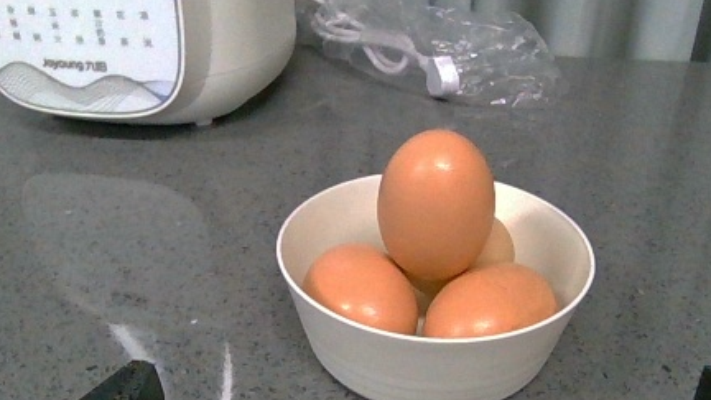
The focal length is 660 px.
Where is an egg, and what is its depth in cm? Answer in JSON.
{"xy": [353, 277], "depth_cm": 24.2}
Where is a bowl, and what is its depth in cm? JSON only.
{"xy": [407, 374], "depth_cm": 22.1}
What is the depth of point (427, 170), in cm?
23.1
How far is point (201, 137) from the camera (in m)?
0.460
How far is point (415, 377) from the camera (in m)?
0.221
